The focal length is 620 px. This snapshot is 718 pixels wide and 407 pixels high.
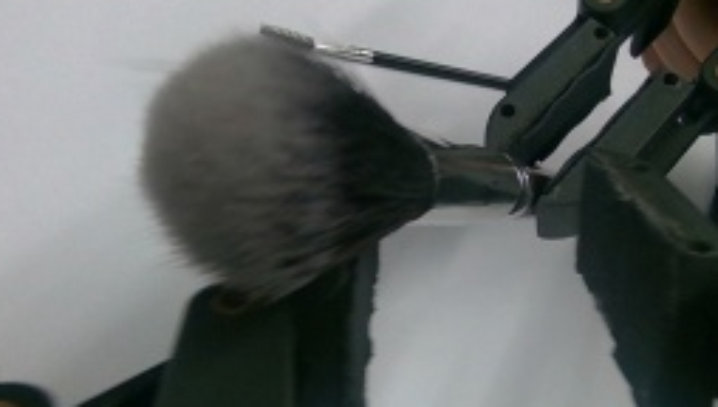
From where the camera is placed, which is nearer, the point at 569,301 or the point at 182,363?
the point at 182,363

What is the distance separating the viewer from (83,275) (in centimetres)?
19.5

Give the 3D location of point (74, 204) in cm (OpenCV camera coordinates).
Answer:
(-9.1, 0.0, 21.0)

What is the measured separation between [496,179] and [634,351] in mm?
42

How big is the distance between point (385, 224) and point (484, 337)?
159 millimetres

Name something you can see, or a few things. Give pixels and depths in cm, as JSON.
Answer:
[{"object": "silver ferrule", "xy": [479, 176], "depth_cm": 10.8}]

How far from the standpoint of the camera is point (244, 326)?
71mm

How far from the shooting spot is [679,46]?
0.565ft

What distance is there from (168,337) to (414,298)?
0.08 metres

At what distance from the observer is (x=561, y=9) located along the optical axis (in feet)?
1.41

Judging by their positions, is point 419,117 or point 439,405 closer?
point 439,405

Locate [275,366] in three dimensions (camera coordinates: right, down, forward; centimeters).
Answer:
(-0.8, 1.6, 6.5)

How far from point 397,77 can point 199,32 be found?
0.10 metres

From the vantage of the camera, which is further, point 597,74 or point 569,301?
point 569,301

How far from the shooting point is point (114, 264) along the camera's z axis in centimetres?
20.0

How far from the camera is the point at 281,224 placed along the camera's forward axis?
6.8 centimetres

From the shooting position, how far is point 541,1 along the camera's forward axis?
0.43m

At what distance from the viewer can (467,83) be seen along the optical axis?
1.074 feet
